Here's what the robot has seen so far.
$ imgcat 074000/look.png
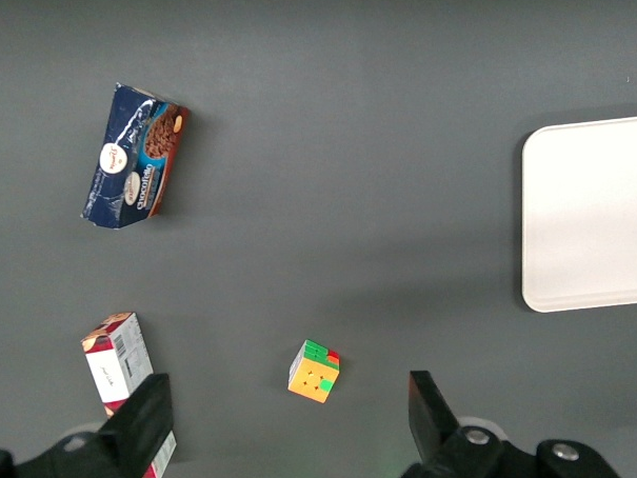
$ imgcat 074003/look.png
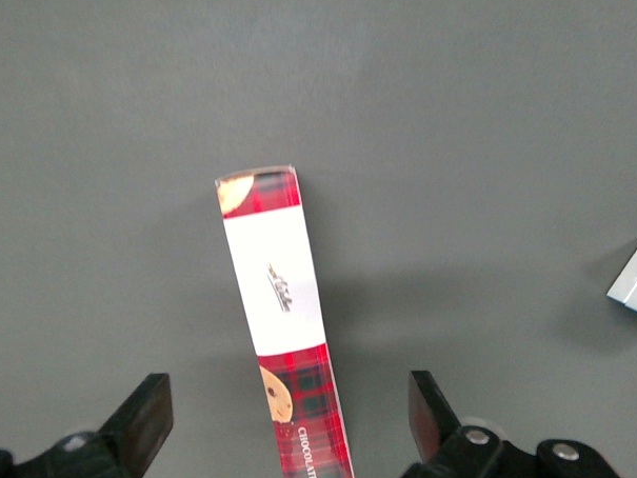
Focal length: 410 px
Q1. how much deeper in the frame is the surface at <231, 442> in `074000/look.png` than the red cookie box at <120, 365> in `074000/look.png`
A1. 11.7 centimetres

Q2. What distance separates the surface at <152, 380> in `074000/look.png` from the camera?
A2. 13.8 centimetres

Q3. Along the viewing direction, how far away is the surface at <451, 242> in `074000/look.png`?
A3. 58.6 centimetres

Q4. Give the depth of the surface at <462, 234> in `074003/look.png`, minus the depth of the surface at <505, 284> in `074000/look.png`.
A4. -30.3 centimetres

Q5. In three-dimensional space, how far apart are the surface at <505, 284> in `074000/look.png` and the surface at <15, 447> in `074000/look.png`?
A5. 82.3 centimetres

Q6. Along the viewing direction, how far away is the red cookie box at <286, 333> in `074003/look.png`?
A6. 21.9 centimetres

